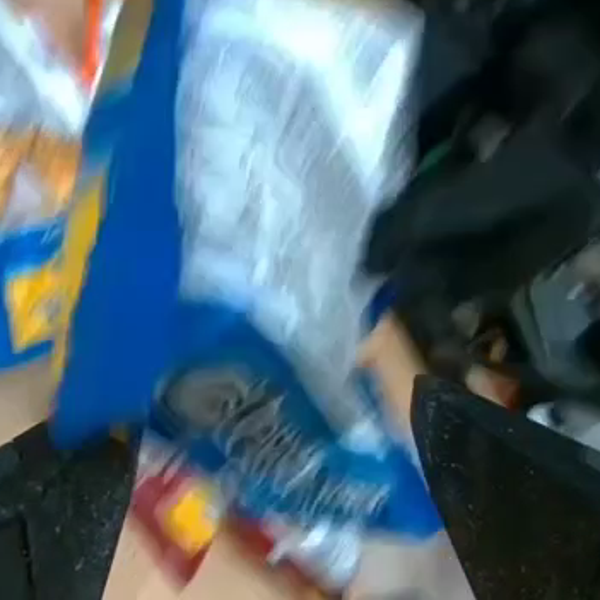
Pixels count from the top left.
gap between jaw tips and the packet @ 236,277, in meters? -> 0.03 meters
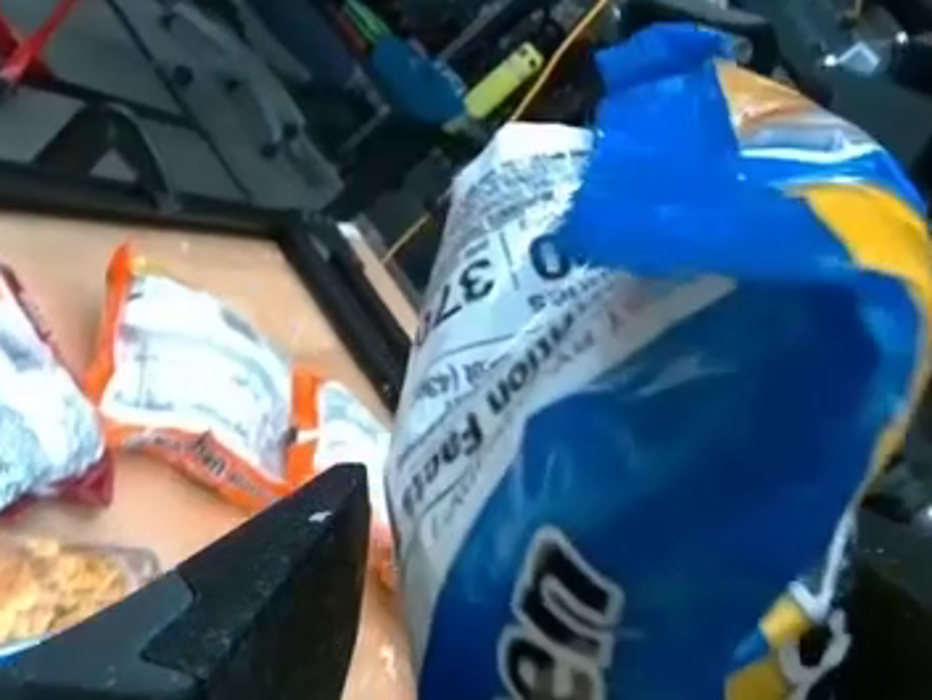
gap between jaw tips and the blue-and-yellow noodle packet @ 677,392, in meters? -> 0.05 meters
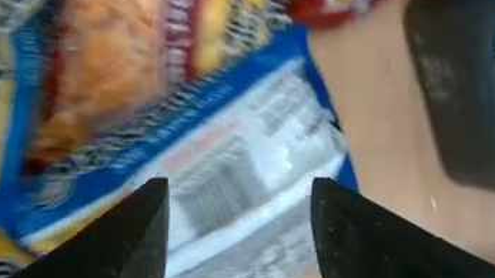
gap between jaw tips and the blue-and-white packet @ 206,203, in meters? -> 0.05 meters
